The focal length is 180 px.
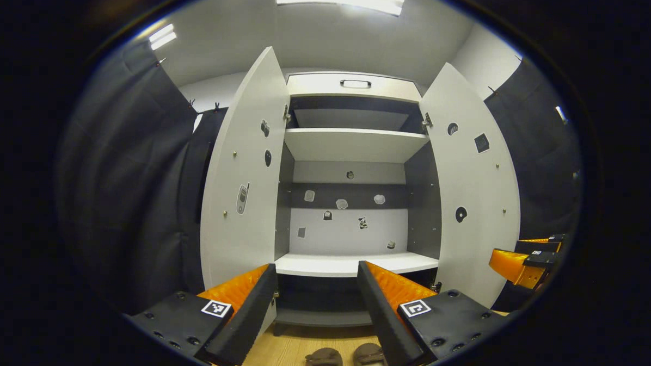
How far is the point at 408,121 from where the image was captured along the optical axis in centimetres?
66.0

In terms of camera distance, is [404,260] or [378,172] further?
[378,172]

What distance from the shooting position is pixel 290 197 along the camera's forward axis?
75.8 centimetres

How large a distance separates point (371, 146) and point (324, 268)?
0.49 meters

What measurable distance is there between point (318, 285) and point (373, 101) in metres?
0.89

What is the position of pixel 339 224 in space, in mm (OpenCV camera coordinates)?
(62, 205, 742)

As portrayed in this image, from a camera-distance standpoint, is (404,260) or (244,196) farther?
(404,260)

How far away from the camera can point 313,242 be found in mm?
723

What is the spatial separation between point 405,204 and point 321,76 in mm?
739

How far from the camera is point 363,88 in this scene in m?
0.58

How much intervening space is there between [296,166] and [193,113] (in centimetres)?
93.0

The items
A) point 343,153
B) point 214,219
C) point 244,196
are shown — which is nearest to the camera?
point 214,219

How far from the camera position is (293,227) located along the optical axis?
29.26 inches

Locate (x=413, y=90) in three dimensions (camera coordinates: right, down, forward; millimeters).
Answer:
(372, -436, 563)

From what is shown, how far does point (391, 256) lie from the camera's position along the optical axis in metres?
0.59

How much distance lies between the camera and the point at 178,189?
77.5cm

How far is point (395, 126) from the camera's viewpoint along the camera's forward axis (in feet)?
2.50

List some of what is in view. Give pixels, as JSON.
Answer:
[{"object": "wood floor", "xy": [279, 352]}]
